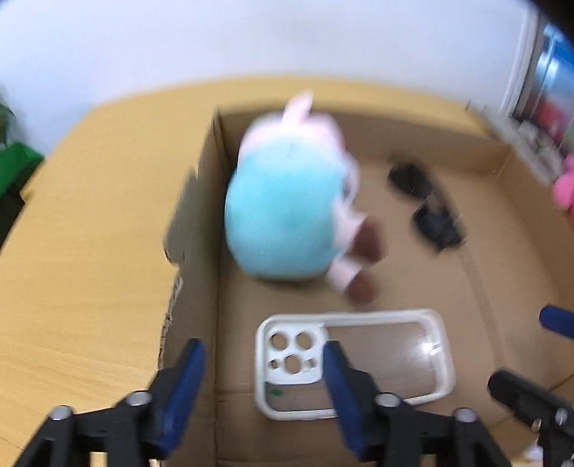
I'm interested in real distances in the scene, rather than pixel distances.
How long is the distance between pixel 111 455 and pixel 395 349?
8.07 inches

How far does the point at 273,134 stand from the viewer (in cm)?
21.8

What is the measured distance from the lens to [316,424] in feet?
0.484

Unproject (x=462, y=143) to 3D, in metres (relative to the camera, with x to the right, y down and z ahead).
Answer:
(0.260, -0.139, 0.331)

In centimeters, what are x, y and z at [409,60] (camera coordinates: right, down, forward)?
(34.2, -47.9, 58.8)

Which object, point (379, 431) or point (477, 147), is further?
point (477, 147)

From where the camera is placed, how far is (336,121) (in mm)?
300

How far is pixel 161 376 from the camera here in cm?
7.8

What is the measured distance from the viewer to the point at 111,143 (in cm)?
37.2

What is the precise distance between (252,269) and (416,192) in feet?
0.732

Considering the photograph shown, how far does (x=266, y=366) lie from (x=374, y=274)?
12.6 centimetres

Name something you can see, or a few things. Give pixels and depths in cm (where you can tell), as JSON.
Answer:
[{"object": "wooden table", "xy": [50, 285], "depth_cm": 19.5}, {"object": "phone case", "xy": [356, 360]}, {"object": "open cardboard box", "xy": [212, 176], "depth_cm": 23.7}]

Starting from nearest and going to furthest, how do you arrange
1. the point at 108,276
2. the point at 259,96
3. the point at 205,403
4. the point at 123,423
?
the point at 123,423
the point at 205,403
the point at 108,276
the point at 259,96

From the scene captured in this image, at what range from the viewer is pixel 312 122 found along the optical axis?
239 millimetres

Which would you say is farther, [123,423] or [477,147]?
[477,147]

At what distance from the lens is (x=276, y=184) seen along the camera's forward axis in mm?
178

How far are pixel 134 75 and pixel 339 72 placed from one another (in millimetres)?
527

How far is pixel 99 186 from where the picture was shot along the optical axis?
11.57 inches
